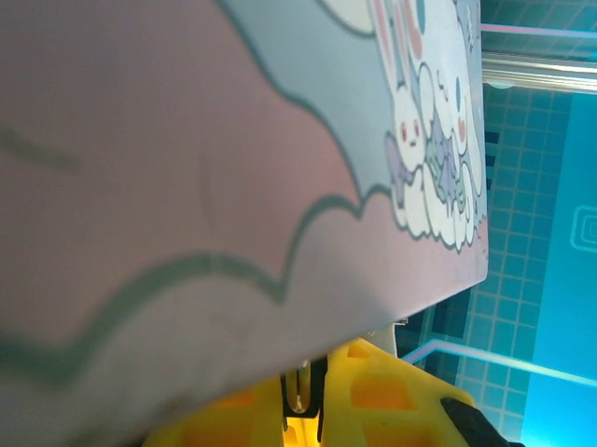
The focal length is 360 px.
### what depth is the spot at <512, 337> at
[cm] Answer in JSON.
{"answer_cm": 59.8}

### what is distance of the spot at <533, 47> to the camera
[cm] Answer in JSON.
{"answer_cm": 59.9}

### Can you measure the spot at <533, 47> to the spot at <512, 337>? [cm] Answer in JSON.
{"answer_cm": 48.6}

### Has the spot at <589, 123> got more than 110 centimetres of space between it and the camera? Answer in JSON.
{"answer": false}

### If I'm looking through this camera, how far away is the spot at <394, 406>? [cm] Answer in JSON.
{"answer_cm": 6.3}

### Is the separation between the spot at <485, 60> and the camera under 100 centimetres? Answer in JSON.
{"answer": true}

